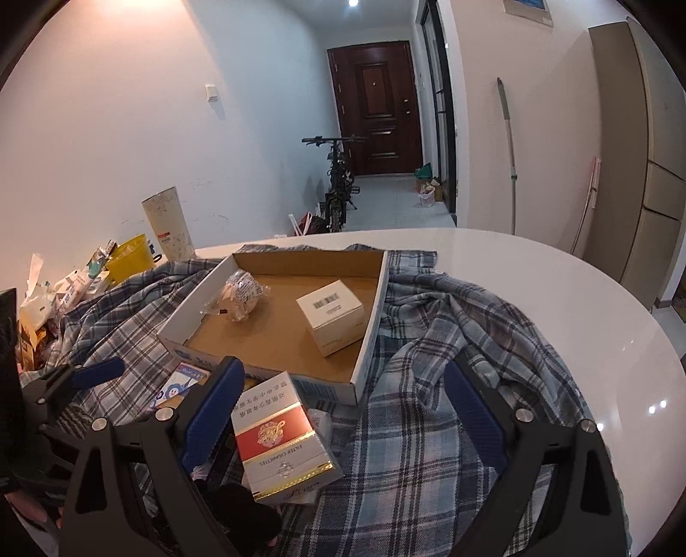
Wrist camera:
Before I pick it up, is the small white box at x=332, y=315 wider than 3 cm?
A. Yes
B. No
A
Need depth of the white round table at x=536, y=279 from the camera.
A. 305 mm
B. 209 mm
A
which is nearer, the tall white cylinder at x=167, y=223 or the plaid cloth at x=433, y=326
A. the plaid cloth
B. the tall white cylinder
A
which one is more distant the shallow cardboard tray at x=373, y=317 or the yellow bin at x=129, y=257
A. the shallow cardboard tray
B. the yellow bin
B
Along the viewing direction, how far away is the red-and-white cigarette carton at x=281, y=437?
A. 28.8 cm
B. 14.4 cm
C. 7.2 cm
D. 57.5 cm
B
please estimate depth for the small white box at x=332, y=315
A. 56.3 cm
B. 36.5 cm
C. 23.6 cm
C
